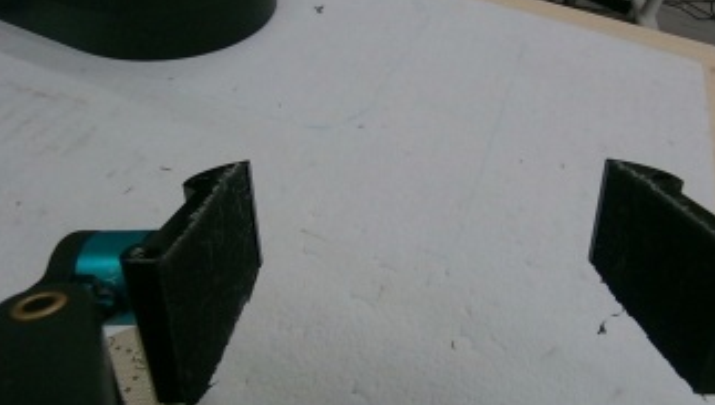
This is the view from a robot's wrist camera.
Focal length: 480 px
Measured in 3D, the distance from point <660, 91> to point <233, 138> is 10.8 in.
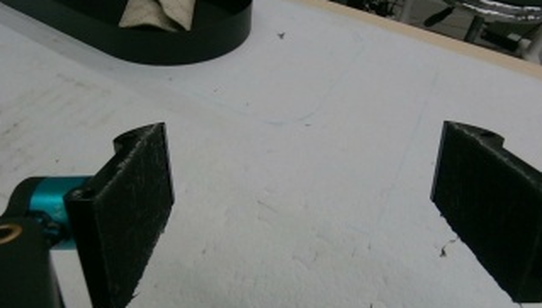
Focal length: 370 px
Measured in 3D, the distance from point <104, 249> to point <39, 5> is 13.3 in.
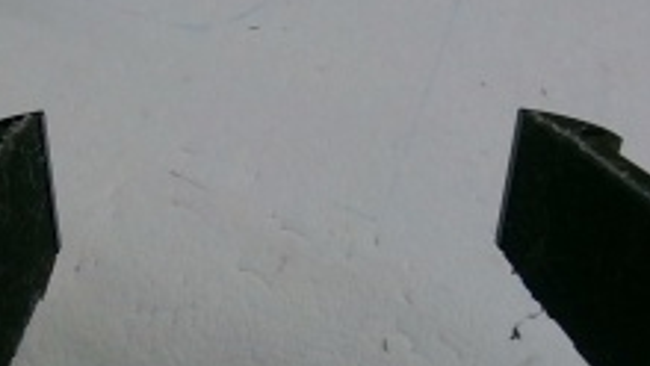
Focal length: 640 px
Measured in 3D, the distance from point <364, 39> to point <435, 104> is 1.6 in.
